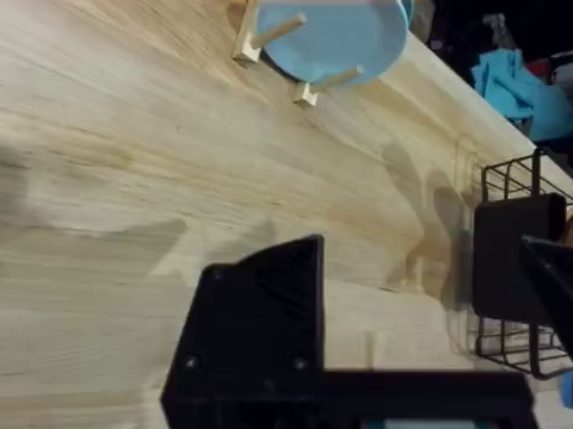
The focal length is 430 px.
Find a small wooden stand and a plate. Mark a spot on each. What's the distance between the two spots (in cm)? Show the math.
Small wooden stand: pixel (250, 41), depth ≈ 33.8 cm
Plate: pixel (353, 33), depth ≈ 33.0 cm
Offset in the image plane ≈ 8.0 cm
Depth offset = 33.8 - 33.0 = 0.8 cm
Straight-line distance = √(offset in the image plane² + depth offset²) = √(8.0² + 0.8²) = 8.0 cm
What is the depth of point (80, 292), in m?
0.261
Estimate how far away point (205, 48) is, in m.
0.331
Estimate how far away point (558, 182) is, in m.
0.849
